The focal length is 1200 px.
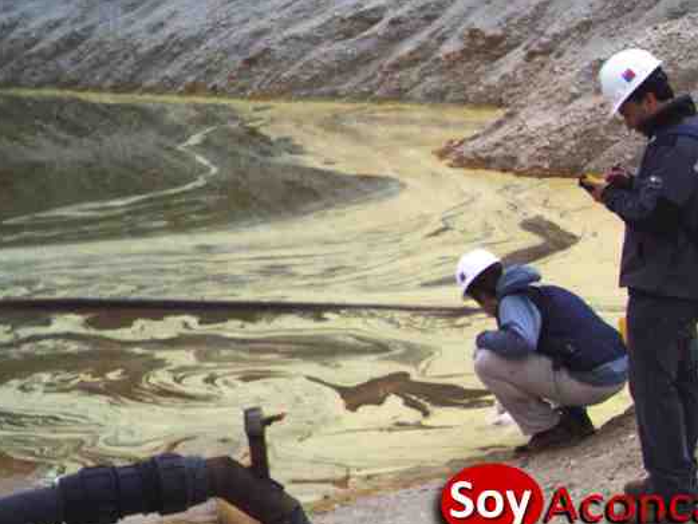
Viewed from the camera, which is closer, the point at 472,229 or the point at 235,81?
the point at 472,229

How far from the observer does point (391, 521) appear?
13.1ft

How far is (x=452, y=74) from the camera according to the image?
1650 centimetres

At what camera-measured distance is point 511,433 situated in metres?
4.97

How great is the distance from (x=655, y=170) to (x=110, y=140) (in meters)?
12.7

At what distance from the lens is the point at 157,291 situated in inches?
297

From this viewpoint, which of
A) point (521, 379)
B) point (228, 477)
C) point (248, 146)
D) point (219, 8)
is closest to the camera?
point (228, 477)

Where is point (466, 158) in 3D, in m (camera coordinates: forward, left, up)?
(11.31, -1.11, 0.97)

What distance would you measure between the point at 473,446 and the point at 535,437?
1.65ft

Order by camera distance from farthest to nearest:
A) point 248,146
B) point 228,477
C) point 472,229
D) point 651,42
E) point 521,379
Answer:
point 248,146 > point 651,42 > point 472,229 > point 521,379 > point 228,477

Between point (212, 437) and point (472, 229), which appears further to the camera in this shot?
point (472, 229)

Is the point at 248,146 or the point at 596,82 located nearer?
the point at 596,82

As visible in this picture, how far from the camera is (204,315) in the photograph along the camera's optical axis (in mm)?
7003

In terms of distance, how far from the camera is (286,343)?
6428 millimetres

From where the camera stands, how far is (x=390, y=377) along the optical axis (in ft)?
19.2

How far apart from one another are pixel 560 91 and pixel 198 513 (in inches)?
322

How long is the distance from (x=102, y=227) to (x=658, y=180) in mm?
6934

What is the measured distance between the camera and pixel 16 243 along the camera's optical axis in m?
9.13

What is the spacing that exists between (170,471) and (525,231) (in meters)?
5.63

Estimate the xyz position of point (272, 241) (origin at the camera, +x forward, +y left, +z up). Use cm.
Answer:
(877, 56, 15)

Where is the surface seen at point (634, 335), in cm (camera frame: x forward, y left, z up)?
(340, -81, -21)

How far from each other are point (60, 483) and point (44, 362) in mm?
3267

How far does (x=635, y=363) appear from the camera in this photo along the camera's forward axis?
3.43 metres
